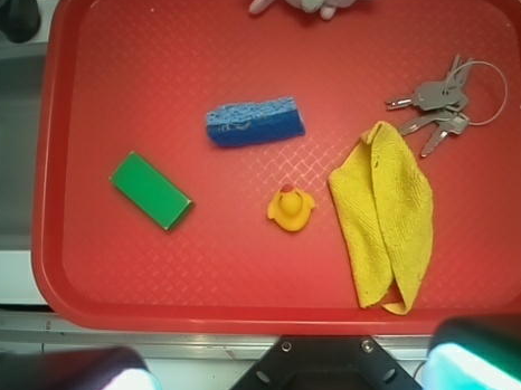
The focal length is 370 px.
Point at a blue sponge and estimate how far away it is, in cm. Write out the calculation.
Position in the image: (253, 122)
Opposite edges: (207, 128), (299, 117)
Size in the image = √((299 − 207)² + (128 − 117)²) = 93 px
Actual size ≈ 6.9 cm
Distance from the camera = focal length × actual size ÷ size in the image = 370 × 6.9 ÷ 93 = 27.5 cm
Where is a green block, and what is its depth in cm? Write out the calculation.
Position in the image: (152, 190)
Opposite edges: (120, 164), (180, 217)
Size in the image = √((180 − 120)² + (217 − 164)²) = 80 px
Actual size ≈ 6.2 cm
Distance from the camera = focal length × actual size ÷ size in the image = 370 × 6.2 ÷ 80 = 28.7 cm
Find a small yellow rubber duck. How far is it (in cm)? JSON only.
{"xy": [292, 207], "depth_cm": 27.4}
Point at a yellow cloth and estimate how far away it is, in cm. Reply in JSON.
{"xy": [384, 213], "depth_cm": 26.8}
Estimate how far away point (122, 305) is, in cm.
28.5
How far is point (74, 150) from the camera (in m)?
0.295
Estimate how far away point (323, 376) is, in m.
0.255
